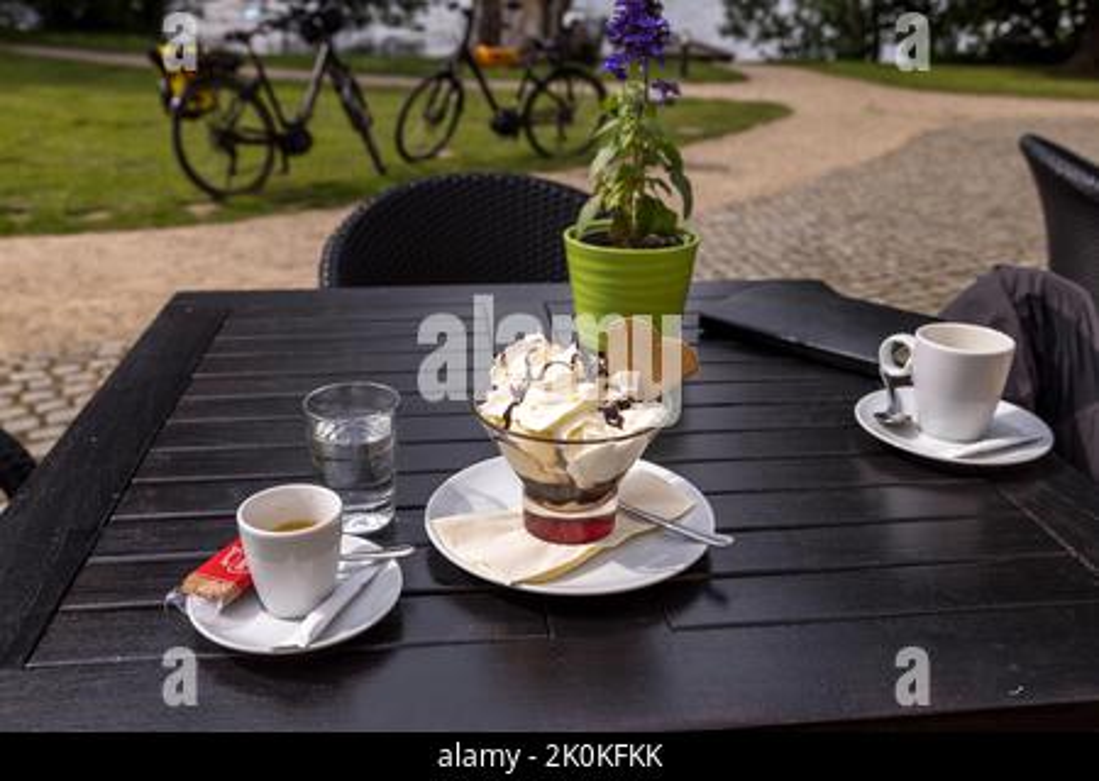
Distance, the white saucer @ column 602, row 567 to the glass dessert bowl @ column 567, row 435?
Close to 0.10 meters.
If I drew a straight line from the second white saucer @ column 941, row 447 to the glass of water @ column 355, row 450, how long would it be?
Approximately 0.44 meters.
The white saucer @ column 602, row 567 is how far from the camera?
About 1.12 meters.
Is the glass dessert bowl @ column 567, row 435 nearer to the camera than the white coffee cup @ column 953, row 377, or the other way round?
The glass dessert bowl is in front.
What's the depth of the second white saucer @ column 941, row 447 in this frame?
The second white saucer @ column 941, row 447 sits about 1.29 meters away.
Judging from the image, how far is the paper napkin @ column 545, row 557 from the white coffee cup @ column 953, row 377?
About 0.36 meters.
